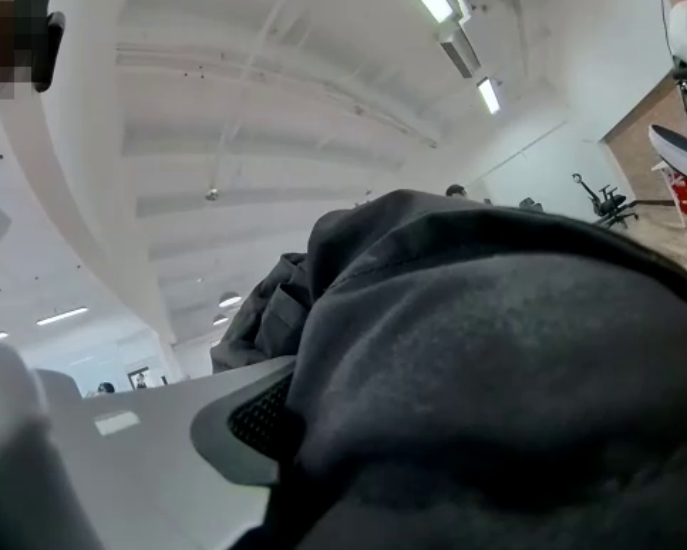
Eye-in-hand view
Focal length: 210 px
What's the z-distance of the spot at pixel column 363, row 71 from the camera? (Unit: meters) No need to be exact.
1.99 m

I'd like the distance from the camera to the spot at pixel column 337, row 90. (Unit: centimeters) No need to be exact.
211 cm

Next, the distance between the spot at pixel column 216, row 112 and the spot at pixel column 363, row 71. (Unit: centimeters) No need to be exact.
185 cm

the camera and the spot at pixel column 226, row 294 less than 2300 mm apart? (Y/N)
N

